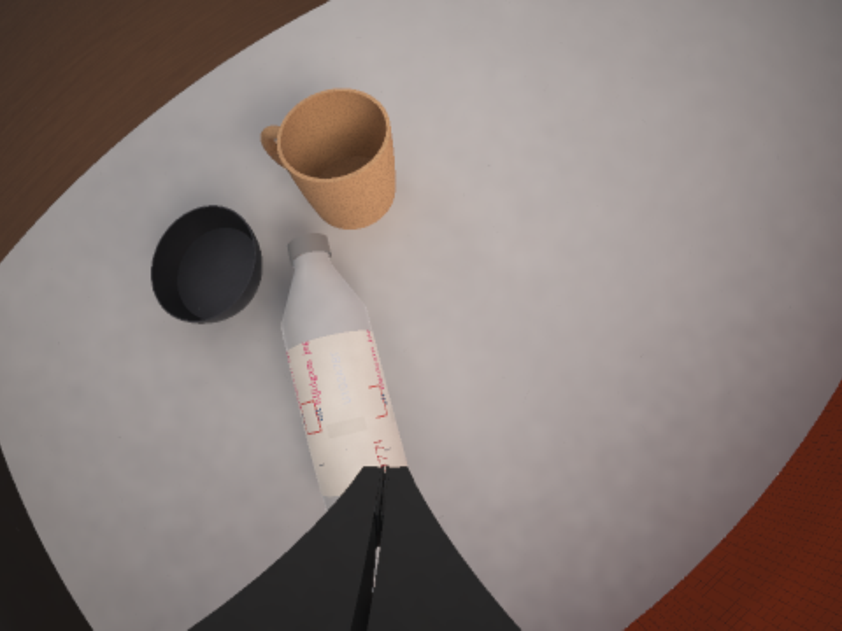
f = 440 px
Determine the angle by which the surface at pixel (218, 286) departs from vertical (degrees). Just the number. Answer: 90
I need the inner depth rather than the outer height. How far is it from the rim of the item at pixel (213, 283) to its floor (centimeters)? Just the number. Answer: 3
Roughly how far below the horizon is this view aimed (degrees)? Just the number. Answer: 79
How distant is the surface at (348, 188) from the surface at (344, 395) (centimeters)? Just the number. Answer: 13
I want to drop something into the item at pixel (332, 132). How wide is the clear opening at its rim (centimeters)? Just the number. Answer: 7
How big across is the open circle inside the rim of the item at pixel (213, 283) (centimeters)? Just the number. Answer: 9
